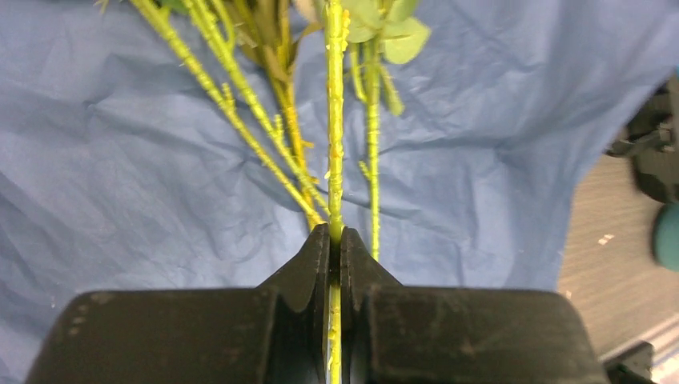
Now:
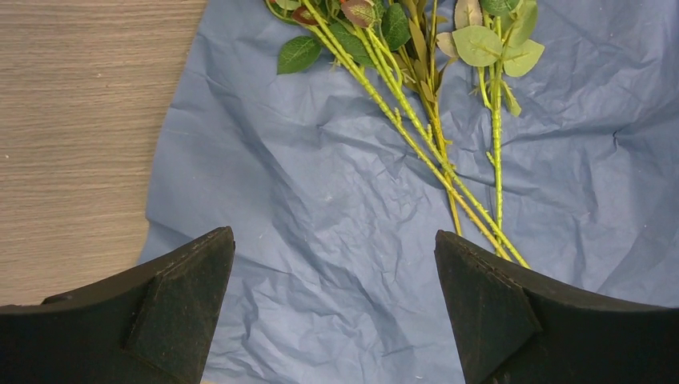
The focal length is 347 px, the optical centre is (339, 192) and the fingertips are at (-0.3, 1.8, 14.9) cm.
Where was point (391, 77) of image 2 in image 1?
[214, 31]
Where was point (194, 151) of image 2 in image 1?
out of view
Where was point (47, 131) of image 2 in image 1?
out of view
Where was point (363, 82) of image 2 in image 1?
[167, 34]
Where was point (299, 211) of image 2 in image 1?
[39, 254]
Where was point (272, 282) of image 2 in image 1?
out of view
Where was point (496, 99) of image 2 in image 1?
[372, 90]
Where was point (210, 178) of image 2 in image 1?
out of view
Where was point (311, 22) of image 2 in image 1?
out of view
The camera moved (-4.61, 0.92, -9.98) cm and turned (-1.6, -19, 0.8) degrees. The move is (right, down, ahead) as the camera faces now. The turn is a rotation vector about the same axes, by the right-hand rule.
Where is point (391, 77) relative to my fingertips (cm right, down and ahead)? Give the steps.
Same point in image 1: (214, 31)
Lens distortion: small
With the camera's turn undone = (214, 31) rotated by (1.6, 19, -0.8) degrees = (331, 30)
Shift in x = 331 - 391 = -60 px
Pixels from centre = 331 - 339 = -8 px
Depth = (focal length × move right - pixels from centre × move ahead) / shift = (347 × (-4.61) - (-8) × (-9.98)) / (-60) = (-1599.67 - 79.84) / (-60) = -1679.51 / (-60) = 28.0 cm
Right of the camera = (x - centre x) × depth / focal length = (391 - 339) × 28.0 / 347 = 4.2 cm
Down from the camera = (y - centre y) × depth / focal length = (77 - 192) × 28.0 / 347 = -9.3 cm
Offset = (right, down, depth) - fingertips = (4.2, -9.3, 28.0) - (-0.3, 1.8, 14.9) = (4.5, -11.1, 13.1) cm
Between the fingers? no
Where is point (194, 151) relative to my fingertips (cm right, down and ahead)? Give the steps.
Same point in image 1: out of view, so can't triangulate
Depth by eye ≈ 27.0 cm
Right of the camera = (x - centre x) × depth / focal length = (194 - 339) × 27.0 / 347 = -11.3 cm
Down from the camera = (y - centre y) × depth / focal length = (151 - 192) × 27.0 / 347 = -3.2 cm
Offset = (right, down, depth) - fingertips = (-11.3, -3.2, 27.0) - (-0.3, 1.8, 14.9) = (-11.0, -5.0, 12.1) cm
Between the fingers? no
